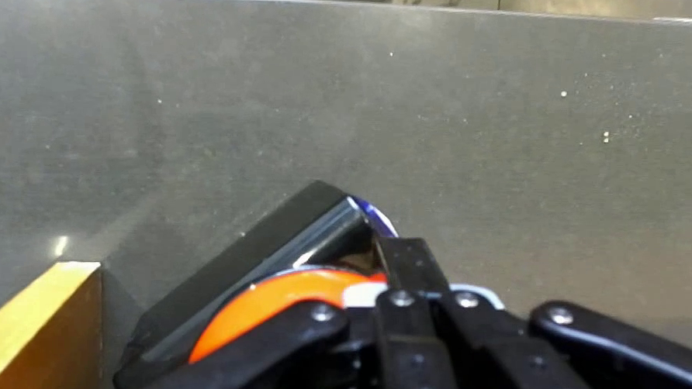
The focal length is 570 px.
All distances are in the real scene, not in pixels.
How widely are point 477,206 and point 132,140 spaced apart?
16.7 cm

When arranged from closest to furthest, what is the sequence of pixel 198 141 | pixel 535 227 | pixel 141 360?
pixel 141 360 → pixel 198 141 → pixel 535 227

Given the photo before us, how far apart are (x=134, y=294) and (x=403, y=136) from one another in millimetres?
147

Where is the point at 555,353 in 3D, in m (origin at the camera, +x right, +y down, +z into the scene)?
(0.037, 0.029, 0.103)

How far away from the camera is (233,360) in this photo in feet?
0.335

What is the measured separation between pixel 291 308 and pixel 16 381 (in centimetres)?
8.3

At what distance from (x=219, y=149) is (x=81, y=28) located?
7.8 cm

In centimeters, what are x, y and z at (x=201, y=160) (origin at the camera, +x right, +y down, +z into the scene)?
(-6.7, -1.6, 25.8)

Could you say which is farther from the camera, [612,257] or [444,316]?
[612,257]

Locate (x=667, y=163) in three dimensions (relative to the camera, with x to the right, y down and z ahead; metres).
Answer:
(0.162, -0.015, 0.303)

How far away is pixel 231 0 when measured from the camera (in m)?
0.254

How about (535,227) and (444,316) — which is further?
(535,227)

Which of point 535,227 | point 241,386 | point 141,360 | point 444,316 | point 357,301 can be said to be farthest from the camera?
point 535,227

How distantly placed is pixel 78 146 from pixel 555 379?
8.74 inches

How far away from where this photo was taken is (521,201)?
290mm

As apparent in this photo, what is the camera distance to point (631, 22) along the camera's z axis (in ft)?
0.956

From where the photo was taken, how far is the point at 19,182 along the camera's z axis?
0.800ft

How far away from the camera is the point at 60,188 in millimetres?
247

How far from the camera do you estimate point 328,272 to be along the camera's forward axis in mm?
182

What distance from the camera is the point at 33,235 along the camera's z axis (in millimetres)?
247

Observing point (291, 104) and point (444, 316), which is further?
point (291, 104)

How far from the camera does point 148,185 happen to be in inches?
10.02

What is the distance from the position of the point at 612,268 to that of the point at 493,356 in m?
0.230
